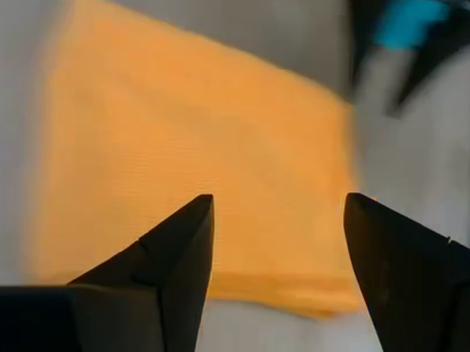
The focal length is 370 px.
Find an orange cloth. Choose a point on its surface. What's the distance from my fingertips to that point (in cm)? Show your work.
Where the fingertips would meet: at (276, 215), depth ≈ 11.0 cm
Orange cloth: at (179, 120), depth ≈ 19.7 cm
Forward = object depth - fingertip depth = 19.7 - 11.0 = 8.7 cm
Right of the fingertips ≈ -4.4 cm
Down from the fingertips ≈ -3.6 cm
Total distance = √(forward² + right² + down²) = √(8.7² + (-4.4)² + (-3.6)²) = 10.4 cm
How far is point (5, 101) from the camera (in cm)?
17.6
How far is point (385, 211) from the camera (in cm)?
9.0
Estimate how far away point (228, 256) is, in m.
0.189
